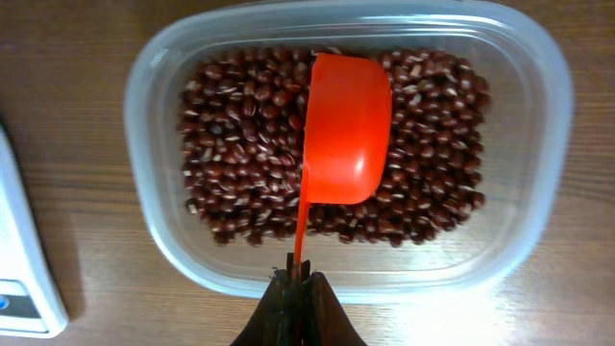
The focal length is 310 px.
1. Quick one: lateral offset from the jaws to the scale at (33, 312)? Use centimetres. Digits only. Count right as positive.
-20.3
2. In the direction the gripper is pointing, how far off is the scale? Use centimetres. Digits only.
9.3
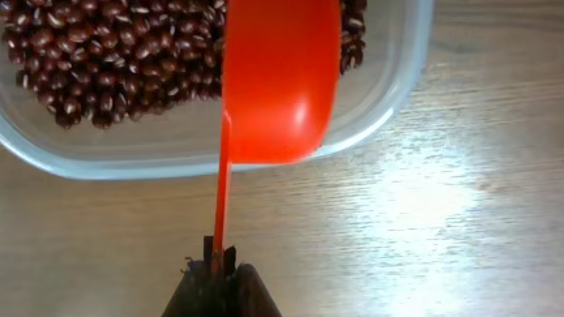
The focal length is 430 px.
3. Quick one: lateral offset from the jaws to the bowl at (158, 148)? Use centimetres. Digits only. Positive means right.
-2.8
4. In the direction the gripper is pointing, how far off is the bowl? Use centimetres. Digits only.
7.5
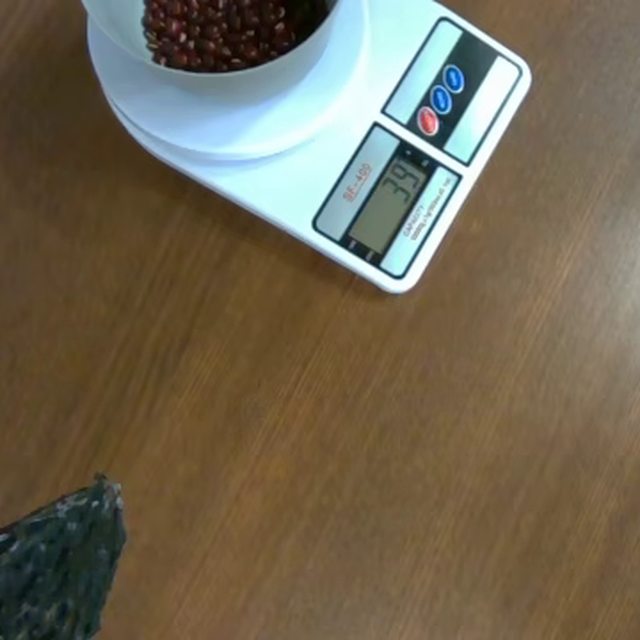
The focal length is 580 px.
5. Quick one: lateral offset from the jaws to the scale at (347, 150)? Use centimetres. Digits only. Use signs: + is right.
-2.8
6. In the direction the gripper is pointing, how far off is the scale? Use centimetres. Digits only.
24.2
